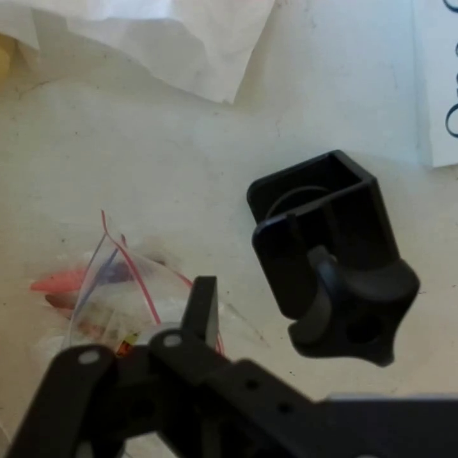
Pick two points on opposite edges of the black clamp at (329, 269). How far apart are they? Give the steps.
Physical span: about 5.2 cm
Endpoints: (273, 292), (395, 243)
Span in the image = sqrt((395 - 273)^2 + (292 - 243)^2) = 131 px
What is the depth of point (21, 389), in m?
0.283
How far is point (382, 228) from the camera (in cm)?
18.2
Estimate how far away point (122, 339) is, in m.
0.269
